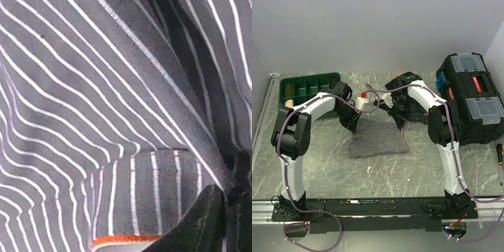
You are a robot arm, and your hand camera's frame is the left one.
(1) the depth at the spot at x=94, y=207?
(a) 18.3 cm
(b) 135.3 cm
(c) 69.4 cm
(d) 35.6 cm
Solution: (a) 18.3 cm
(2) How far apart are the spot at x=98, y=226 and the spot at x=22, y=225 in real space, point to point?
(a) 3.5 cm
(b) 5.5 cm
Solution: (b) 5.5 cm
(3) Give me the depth of the spot at x=205, y=237.
(a) 10.0 cm
(b) 6.2 cm
Solution: (a) 10.0 cm
(4) Say the depth of the spot at x=22, y=225.
(a) 10.3 cm
(b) 105.3 cm
(c) 22.3 cm
(d) 48.5 cm
Solution: (c) 22.3 cm
